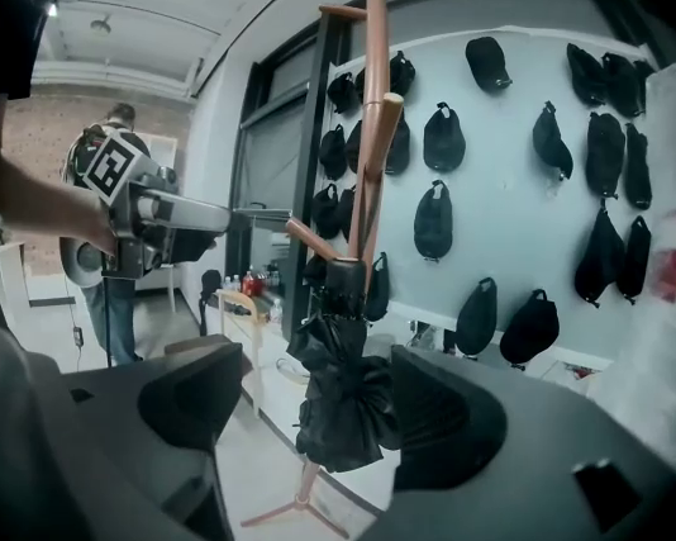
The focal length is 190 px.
[request] Roughly how much farther back than the umbrella at pixel (x=343, y=395) is pixel (x=175, y=275)?
[A] 0.97 meters
[B] 1.71 meters
[C] 0.54 meters
[D] 3.03 meters
[reply] [B] 1.71 meters
[request] Distance of pixel (x=398, y=205) from the lens?
[A] 0.37 meters
[B] 0.74 meters
[reply] [B] 0.74 meters
[request] Which one is more in the foreground, pixel (x=144, y=170) or pixel (x=189, y=194)?
[A] pixel (x=189, y=194)
[B] pixel (x=144, y=170)
[reply] [B] pixel (x=144, y=170)
[request] Estimate the camera's range to pixel (x=255, y=274).
[A] 1.52 meters
[B] 0.40 meters
[C] 0.78 meters
[D] 2.94 meters
[reply] [A] 1.52 meters
[request] From pixel (x=255, y=274), how far is pixel (x=201, y=331)?
[A] 0.41 meters
[B] 0.68 meters
[reply] [B] 0.68 meters
[request] need distance pixel (x=398, y=205) to the umbrella at pixel (x=343, y=395)
[A] 1.51 meters
[B] 0.72 meters
[reply] [B] 0.72 meters
[request] Range to pixel (x=201, y=331)?
[A] 0.73 meters
[B] 1.35 meters
[reply] [B] 1.35 meters
